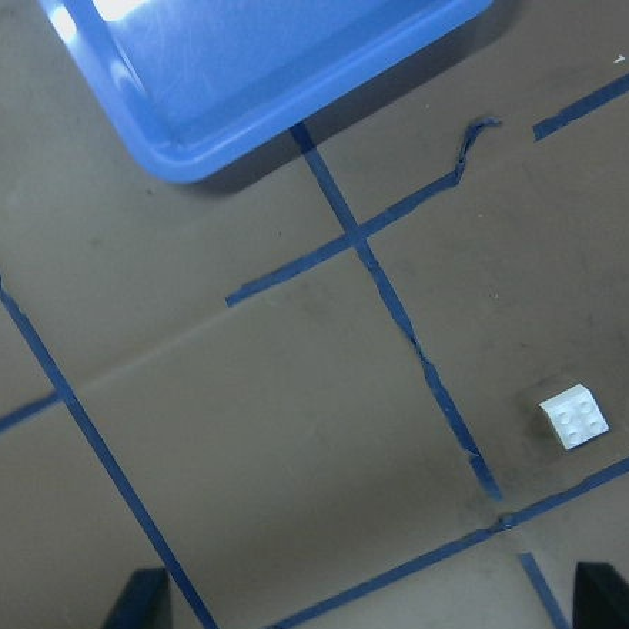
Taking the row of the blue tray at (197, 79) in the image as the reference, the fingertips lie below it.
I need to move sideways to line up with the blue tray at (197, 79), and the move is 0.094 metres left.
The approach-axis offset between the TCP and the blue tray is 0.305 metres.
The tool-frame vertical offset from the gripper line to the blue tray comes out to 0.201 metres up.
